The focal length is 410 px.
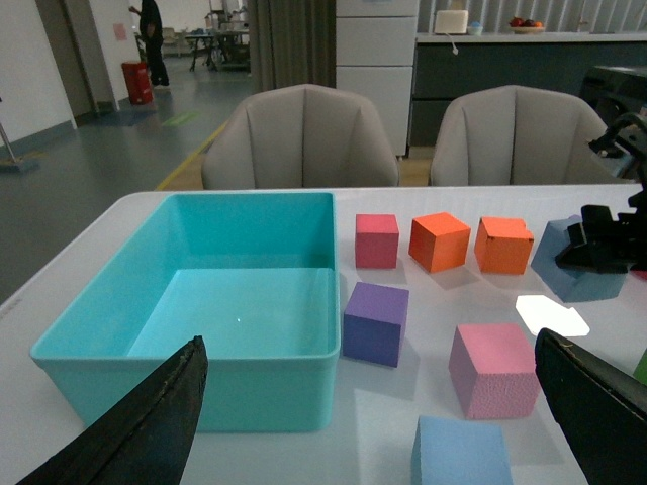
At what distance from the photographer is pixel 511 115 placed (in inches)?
39.25

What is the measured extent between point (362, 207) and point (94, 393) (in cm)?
54.9

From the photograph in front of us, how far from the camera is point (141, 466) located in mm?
71

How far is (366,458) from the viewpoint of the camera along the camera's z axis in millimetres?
336

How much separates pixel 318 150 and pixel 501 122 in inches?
18.07

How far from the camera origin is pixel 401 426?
361mm

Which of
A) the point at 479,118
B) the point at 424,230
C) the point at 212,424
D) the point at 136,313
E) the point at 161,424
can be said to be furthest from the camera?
the point at 479,118

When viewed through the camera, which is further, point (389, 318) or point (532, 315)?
point (532, 315)

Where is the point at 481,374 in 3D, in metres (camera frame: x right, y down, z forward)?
(0.130, 0.104, 0.331)

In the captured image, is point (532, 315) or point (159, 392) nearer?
point (159, 392)

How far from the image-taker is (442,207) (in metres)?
0.76

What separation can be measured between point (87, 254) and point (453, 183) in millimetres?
783

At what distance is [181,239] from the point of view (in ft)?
1.92

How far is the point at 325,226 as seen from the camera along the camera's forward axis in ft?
1.90

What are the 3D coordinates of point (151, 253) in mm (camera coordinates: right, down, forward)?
(-213, 6, 498)

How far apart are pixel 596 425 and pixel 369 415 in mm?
314

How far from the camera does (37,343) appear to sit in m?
0.31
